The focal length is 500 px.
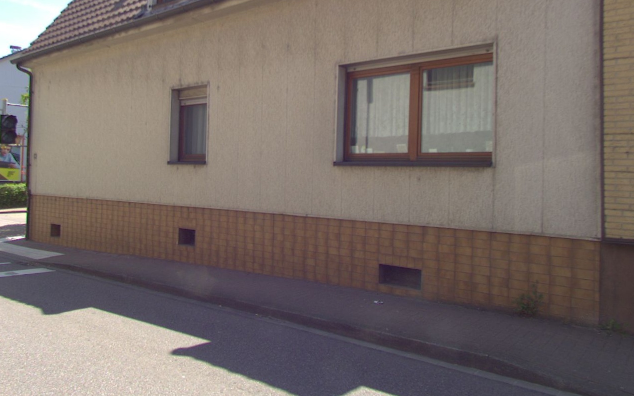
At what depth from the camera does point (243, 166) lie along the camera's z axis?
26.8 feet

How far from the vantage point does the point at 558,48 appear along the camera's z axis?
5669mm

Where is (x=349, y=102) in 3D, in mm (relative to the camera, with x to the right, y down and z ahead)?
(454, -1347, 7314)

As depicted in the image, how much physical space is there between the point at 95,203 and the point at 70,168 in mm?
1230

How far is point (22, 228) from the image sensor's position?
566 inches

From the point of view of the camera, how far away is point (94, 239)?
1056 centimetres

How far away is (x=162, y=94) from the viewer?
921 cm

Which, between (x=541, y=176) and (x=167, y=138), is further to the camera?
(x=167, y=138)

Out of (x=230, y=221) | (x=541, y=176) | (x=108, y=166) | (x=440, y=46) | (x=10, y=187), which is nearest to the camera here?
(x=541, y=176)

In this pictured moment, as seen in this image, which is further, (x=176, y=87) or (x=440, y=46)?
(x=176, y=87)

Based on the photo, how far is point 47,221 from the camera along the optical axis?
38.3 ft

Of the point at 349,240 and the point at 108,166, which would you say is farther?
the point at 108,166

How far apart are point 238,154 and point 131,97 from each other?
10.5ft

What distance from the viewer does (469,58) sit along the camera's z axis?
21.3 ft

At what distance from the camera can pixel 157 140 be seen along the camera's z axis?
367 inches

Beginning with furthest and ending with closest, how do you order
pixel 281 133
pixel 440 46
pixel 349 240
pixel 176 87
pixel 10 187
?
pixel 10 187, pixel 176 87, pixel 281 133, pixel 349 240, pixel 440 46

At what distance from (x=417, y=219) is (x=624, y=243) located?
209cm

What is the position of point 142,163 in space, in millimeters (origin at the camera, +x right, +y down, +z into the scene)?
(-3481, -649, 9588)

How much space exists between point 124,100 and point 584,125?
26.6 feet

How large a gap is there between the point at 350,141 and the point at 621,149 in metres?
3.21

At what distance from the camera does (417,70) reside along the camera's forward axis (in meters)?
6.75

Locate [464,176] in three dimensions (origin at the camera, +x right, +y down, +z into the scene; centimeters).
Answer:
(173, -26, 624)

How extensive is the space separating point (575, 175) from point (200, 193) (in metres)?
5.64
